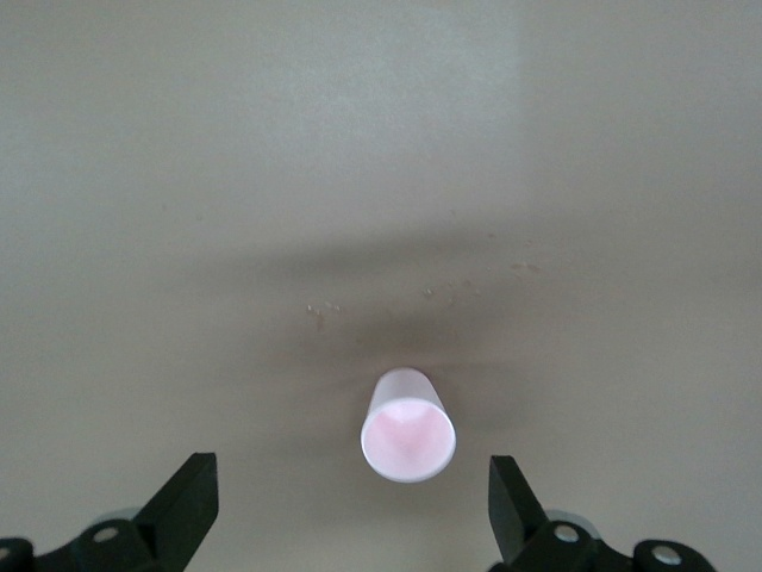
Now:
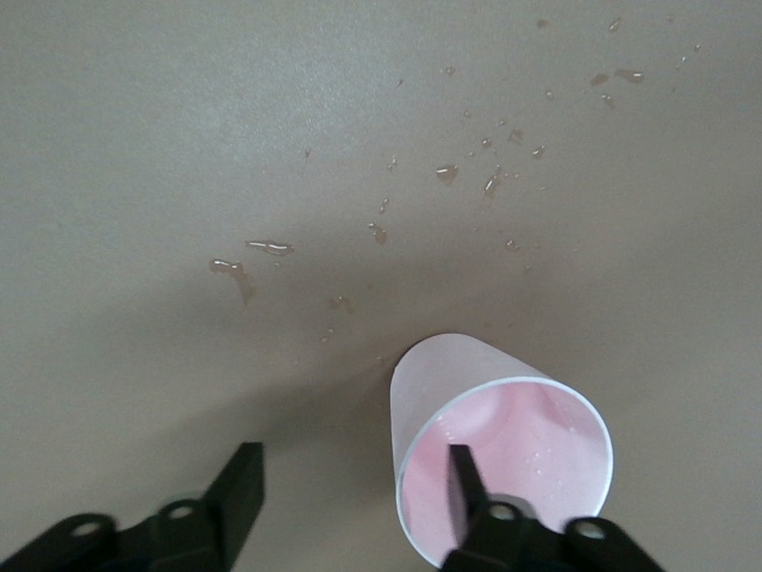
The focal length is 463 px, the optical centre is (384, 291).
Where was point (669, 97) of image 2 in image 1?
[554, 282]
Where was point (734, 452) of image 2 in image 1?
[558, 473]
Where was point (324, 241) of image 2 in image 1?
[362, 313]
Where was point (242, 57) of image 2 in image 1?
[345, 225]
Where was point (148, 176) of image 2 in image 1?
[289, 268]
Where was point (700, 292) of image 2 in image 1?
[554, 383]
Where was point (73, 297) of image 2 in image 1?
[242, 312]
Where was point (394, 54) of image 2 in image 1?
[416, 237]
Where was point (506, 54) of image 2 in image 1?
[471, 247]
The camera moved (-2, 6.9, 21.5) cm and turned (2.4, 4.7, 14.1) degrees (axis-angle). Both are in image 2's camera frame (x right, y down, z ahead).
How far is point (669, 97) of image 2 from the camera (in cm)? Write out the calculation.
In image 1: (554, 282)
Lens distortion: small
With the camera's turn undone = (554, 282) rotated by (-2.4, -4.7, -14.1) degrees = (507, 266)
Parallax in y = 266 - 97 = 169 px
Pixels from centre = 266 - 291 = -25 px
Depth = (focal length * move down - pixels from centre * move ahead) / parallax = (463 * 6.9 - (-25) * 21.5) / 169 = (3194.7 - (-537.5)) / 169 = 3732.2 / 169 = 22.1 cm
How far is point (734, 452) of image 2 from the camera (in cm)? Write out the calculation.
In image 1: (558, 473)
Lens distortion: small
With the camera's turn undone = (558, 473) rotated by (-2.4, -4.7, -14.1) degrees = (559, 447)
Parallax in x = 559 - 734 = -175 px
Pixels from centre = 559 - 384 = 175 px
Depth = (focal length * move right - pixels from centre * move ahead) / parallax = (463 * (-2) - 175 * 21.5) / (-175) = (-926 - 3762.5) / (-175) = -4688.5 / (-175) = 26.8 cm
